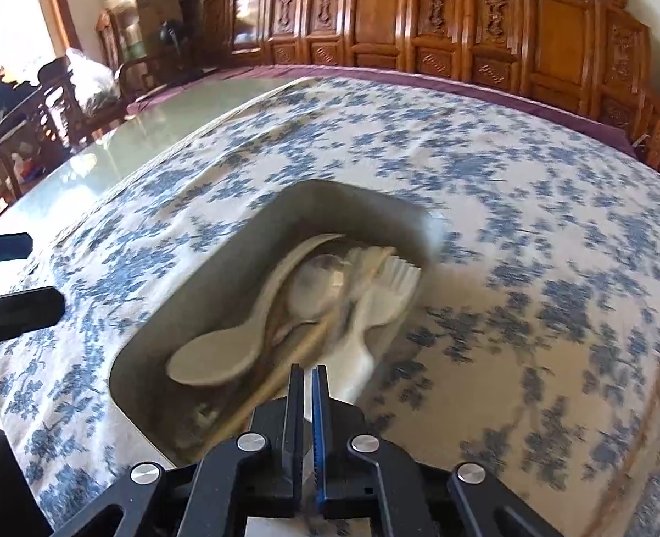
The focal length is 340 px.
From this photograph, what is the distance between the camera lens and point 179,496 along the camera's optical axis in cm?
6.0

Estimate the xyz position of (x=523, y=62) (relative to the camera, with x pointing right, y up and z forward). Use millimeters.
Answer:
(684, 728, 881)

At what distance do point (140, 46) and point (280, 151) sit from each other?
1695 millimetres

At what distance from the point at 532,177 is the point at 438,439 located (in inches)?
13.04

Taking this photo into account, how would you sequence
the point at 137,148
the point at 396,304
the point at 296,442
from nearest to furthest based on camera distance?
the point at 296,442
the point at 396,304
the point at 137,148

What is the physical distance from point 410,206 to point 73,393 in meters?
0.29

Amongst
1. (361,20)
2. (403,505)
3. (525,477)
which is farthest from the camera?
(361,20)

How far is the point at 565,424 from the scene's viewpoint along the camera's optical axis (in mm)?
157

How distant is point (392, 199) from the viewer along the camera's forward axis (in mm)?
232

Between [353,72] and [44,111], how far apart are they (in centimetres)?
117.7

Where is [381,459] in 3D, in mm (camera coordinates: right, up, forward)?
(13, -45, 71)

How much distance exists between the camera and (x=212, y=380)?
171mm

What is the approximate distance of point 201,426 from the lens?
0.18m

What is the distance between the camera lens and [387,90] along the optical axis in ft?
1.93

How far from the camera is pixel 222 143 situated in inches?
18.12

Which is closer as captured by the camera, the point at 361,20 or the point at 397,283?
the point at 397,283

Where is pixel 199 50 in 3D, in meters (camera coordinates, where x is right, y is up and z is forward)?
(-0.718, 1.277, 1.551)

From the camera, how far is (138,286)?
10.55 inches

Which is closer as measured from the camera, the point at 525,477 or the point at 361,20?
the point at 525,477

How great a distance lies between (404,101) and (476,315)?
0.44 m

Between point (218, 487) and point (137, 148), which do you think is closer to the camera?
point (218, 487)

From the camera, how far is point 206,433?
0.18m

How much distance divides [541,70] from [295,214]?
117.3cm
